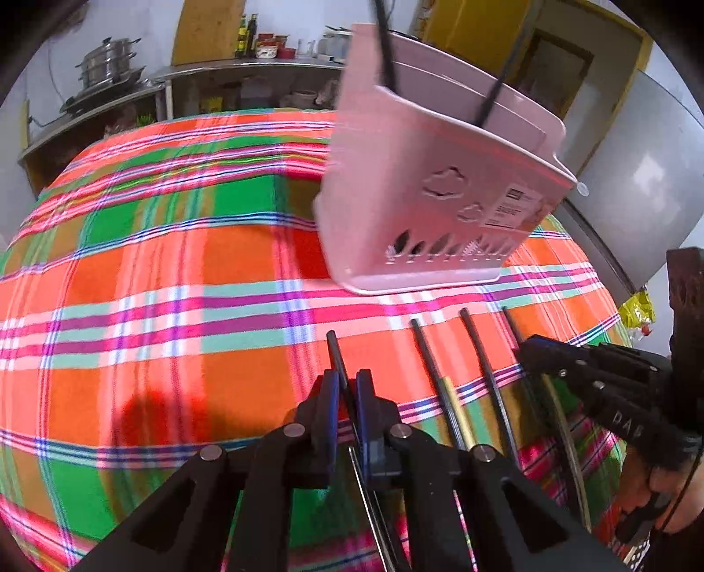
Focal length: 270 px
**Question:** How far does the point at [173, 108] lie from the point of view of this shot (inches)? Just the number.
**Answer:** 26.1

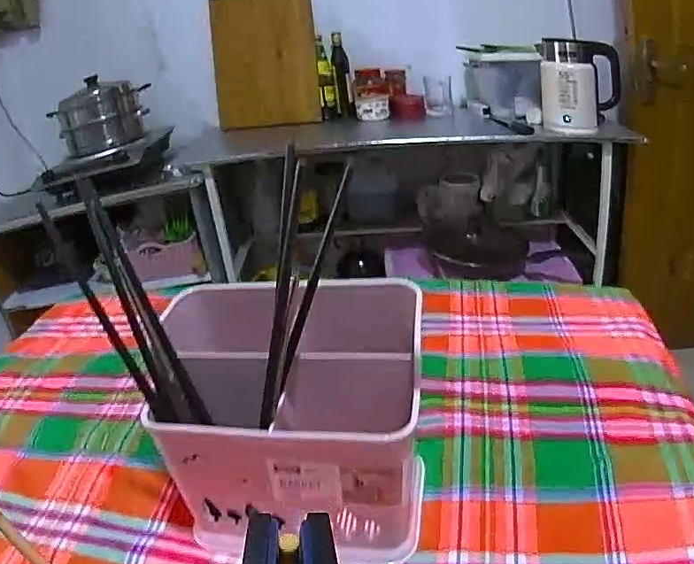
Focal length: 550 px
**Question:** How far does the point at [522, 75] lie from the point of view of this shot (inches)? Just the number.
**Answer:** 54.9

